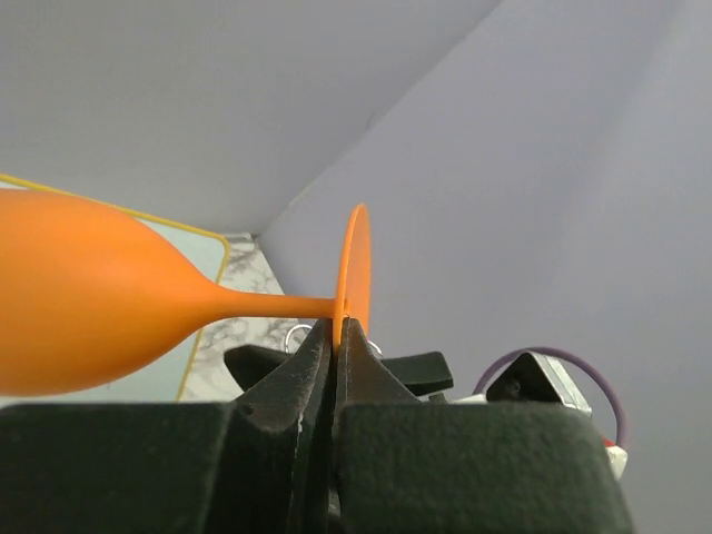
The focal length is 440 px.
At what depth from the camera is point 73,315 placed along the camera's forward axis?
0.141m

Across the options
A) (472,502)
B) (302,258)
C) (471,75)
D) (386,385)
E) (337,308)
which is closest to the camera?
(472,502)

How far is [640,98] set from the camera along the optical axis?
2.232 ft

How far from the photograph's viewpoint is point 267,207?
1.025 metres

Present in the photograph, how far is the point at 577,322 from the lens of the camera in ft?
2.460

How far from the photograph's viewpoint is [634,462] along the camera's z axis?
2.362ft

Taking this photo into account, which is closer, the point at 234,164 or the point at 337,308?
the point at 337,308

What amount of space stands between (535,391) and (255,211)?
87.5 centimetres

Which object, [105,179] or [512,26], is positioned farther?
[512,26]

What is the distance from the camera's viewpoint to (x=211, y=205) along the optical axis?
0.889m

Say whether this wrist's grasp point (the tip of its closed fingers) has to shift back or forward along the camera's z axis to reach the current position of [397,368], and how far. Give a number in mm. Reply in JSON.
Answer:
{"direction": "forward", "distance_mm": 91}

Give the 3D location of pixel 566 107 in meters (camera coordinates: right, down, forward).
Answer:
(0.353, -0.282, 0.738)

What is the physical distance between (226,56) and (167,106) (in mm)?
109

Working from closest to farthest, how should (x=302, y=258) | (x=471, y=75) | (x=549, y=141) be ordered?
(x=549, y=141)
(x=471, y=75)
(x=302, y=258)

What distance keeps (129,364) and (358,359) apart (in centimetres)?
10.1

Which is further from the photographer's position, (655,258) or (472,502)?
(655,258)

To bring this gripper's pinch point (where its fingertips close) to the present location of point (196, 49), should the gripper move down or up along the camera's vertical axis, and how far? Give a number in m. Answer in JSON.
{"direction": "up", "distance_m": 0.297}

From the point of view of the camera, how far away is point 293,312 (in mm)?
156

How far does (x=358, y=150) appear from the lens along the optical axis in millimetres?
956

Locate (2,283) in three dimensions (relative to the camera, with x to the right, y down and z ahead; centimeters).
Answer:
(-11.1, 0.3, 13.4)

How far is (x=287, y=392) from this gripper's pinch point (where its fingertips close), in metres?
0.065

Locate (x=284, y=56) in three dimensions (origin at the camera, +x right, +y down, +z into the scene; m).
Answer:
(-0.109, -0.313, 0.626)

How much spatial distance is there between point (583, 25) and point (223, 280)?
81.1 cm

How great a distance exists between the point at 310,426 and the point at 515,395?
0.188 metres

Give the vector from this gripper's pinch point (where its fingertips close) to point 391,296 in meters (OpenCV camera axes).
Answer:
(0.074, 0.033, 0.792)

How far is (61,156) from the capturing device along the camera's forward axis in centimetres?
58.1

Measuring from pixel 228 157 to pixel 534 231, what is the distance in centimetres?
56.3
